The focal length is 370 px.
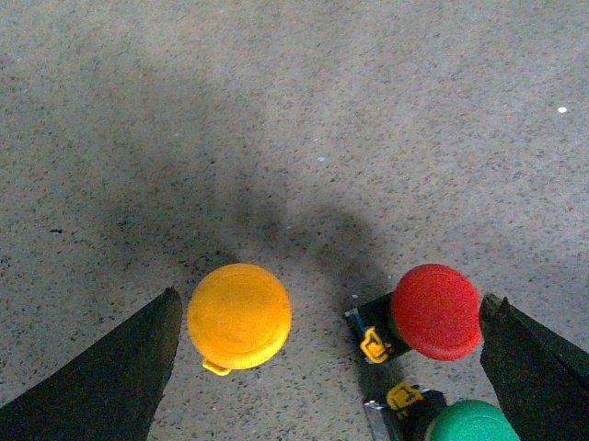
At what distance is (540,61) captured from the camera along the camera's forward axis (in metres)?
0.332

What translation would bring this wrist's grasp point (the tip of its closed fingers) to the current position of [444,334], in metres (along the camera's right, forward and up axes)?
(0.050, 0.040, -0.021)

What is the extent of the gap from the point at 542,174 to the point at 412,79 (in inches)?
4.87

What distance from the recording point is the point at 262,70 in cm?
28.1

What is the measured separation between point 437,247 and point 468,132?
106 mm

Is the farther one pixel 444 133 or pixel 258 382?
pixel 444 133

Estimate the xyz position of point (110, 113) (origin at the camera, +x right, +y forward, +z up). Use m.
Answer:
(-0.124, 0.246, 0.076)

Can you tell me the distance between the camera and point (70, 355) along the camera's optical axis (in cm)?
18.6

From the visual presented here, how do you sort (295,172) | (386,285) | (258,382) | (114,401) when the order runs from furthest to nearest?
(295,172), (386,285), (258,382), (114,401)

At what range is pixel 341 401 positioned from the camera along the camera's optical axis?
0.639 ft

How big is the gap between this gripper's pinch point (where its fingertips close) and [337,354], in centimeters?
11.4

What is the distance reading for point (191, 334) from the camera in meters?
0.132

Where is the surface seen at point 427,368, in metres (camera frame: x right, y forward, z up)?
(0.075, 0.207, -0.081)

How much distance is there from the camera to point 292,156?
9.90 inches

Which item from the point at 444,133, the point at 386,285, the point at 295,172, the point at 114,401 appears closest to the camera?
the point at 114,401

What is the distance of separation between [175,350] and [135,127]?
192mm

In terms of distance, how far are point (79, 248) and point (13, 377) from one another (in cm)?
7.0

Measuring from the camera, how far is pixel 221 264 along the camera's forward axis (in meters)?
0.214

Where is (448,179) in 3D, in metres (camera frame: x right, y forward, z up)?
(0.110, 0.261, 0.033)

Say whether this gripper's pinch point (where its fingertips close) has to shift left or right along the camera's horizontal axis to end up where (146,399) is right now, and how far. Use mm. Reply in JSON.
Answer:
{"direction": "left", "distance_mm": 42}

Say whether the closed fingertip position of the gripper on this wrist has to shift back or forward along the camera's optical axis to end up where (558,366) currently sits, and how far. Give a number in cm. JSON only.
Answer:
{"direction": "back", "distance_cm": 2.8}

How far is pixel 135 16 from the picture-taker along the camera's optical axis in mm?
287

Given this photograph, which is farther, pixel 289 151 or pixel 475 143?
pixel 475 143

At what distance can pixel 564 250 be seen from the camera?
24.9 cm

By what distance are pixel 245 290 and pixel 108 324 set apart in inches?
4.08

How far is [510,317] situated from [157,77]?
0.872 feet

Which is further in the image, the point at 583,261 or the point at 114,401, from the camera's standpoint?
the point at 583,261
